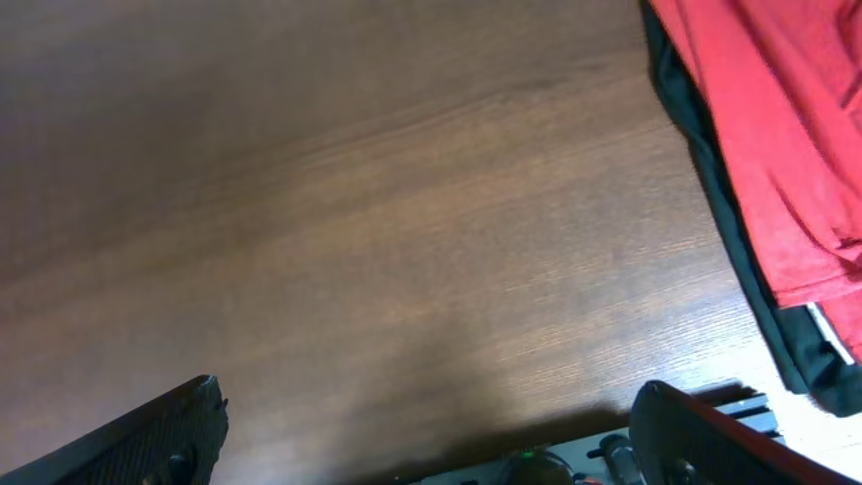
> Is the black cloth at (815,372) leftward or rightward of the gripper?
Right
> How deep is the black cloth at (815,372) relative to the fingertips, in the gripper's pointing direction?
Around 20.7 centimeters
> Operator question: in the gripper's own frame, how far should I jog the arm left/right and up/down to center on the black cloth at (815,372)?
31.5 centimeters right, then 17.3 centimeters down
